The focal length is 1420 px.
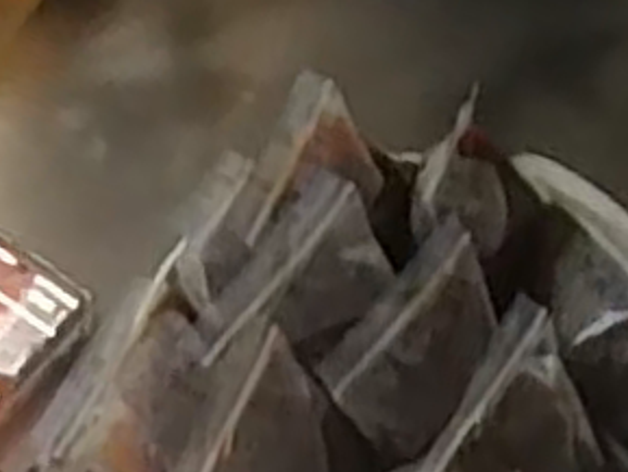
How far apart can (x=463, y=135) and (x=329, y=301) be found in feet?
0.352

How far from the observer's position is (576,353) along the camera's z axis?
564mm

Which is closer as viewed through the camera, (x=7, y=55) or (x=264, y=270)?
(x=264, y=270)

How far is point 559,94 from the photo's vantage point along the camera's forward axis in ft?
2.357

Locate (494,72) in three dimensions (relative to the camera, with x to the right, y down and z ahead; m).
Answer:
(0.086, -0.078, 0.695)

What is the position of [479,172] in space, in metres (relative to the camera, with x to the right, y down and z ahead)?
(0.067, -0.026, 0.592)

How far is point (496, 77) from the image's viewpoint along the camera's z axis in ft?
2.288

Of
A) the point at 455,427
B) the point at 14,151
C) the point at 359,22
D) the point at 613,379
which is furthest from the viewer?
the point at 359,22

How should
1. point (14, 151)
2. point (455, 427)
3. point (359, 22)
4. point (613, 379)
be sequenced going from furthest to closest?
point (359, 22), point (14, 151), point (613, 379), point (455, 427)

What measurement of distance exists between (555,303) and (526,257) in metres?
0.022

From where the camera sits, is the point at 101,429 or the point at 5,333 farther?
the point at 5,333

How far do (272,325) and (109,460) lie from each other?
0.080 meters

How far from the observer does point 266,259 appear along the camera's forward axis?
0.544 m

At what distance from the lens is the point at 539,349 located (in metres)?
0.532

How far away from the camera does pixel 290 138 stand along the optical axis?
587 millimetres

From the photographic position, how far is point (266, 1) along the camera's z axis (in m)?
0.756

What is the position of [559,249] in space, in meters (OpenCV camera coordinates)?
(0.098, 0.005, 0.580)

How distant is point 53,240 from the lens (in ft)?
2.054

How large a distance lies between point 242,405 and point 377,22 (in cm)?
27.9

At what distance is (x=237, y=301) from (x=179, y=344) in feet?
0.108

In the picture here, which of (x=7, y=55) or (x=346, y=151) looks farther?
(x=7, y=55)

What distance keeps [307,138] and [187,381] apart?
115mm

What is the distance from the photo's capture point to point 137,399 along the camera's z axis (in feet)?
1.761
